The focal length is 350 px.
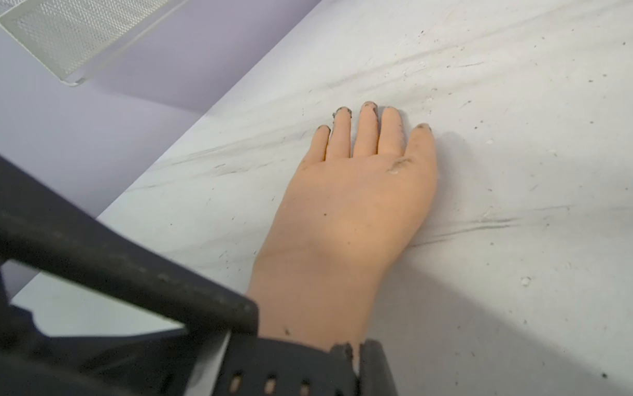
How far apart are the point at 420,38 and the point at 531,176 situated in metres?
0.199

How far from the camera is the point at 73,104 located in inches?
18.73

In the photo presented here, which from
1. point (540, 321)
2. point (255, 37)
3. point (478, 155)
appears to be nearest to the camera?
point (540, 321)

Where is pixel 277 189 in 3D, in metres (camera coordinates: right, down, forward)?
(-0.030, -0.008, 0.288)

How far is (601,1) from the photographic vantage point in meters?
0.212

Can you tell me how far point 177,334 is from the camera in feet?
0.283

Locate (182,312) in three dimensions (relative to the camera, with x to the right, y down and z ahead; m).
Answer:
(-0.028, 0.022, 0.081)

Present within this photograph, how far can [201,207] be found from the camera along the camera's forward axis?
34.2 cm

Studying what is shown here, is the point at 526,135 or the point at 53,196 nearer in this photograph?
the point at 53,196

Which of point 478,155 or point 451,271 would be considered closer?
point 451,271

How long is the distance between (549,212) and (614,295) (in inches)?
1.61

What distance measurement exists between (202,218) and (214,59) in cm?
32.7

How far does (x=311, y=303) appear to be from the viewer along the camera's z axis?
0.119 meters

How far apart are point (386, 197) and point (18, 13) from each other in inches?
13.69

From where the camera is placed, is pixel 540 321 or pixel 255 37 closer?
pixel 540 321

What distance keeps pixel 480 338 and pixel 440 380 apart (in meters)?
0.022

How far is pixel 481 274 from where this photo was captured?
6.07 inches

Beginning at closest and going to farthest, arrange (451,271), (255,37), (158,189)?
1. (451,271)
2. (158,189)
3. (255,37)

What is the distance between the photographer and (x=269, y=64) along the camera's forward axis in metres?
0.512

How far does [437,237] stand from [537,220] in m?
0.047

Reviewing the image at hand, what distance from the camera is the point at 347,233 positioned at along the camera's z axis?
13.9 centimetres

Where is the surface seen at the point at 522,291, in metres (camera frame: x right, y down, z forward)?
(0.086, 0.036, 0.140)

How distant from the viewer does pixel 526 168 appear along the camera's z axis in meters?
0.171
